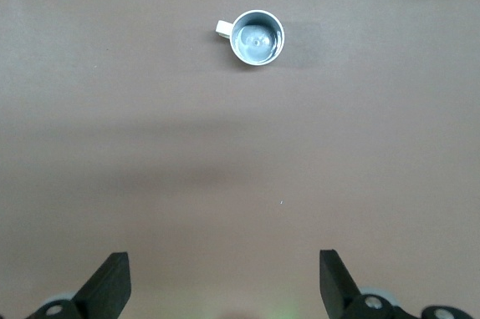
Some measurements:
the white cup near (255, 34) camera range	56.5 centimetres
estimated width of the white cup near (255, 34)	8.8 centimetres
